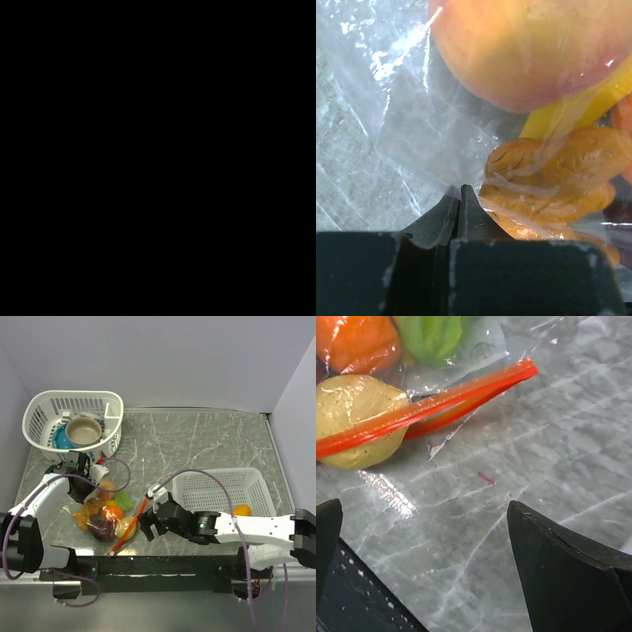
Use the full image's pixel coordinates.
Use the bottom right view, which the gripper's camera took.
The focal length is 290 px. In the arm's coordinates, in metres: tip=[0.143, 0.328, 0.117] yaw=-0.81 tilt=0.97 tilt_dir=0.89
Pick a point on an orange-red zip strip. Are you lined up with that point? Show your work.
Orange-red zip strip: pixel (390, 422)
Going straight down, the gripper lands at: (450, 503)
Error right in the picture ≈ -0.033 m
Error up in the picture ≈ 0.058 m
Picture right, in the arm's axes = (cos(yaw), sin(yaw)) = (cos(-0.81), sin(-0.81)) = (0.689, -0.724)
Picture up, in the arm's axes = (-sin(yaw), cos(yaw)) = (0.724, 0.689)
Move = error right * picture right + error up * picture up = -0.033 * (0.689, -0.724) + 0.058 * (0.724, 0.689) = (0.019, 0.064) m
Target = tip + move = (0.143, 0.328) + (0.019, 0.064) = (0.162, 0.392) m
Distance to move = sqrt(0.019^2 + 0.064^2) = 0.067 m
Lined up (within 0.02 m)? 0.067 >= 0.02, so no
